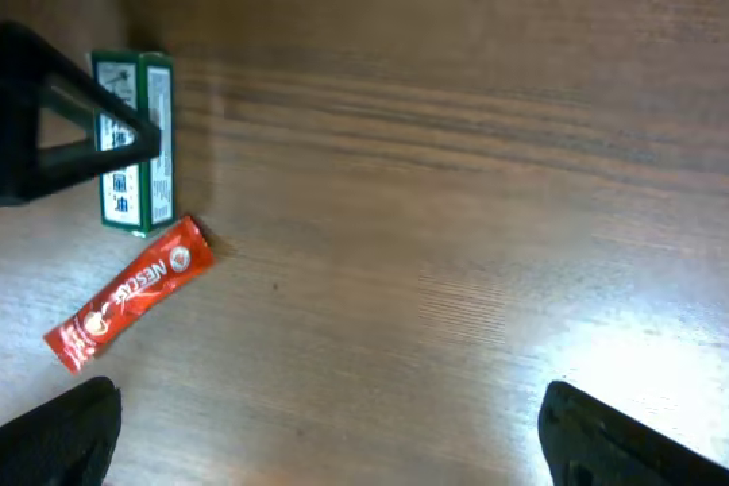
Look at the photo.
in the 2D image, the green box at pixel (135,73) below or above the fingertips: Above.
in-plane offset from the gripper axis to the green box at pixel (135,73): Left by 98 millimetres and up by 57 millimetres.
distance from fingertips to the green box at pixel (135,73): 197 millimetres.
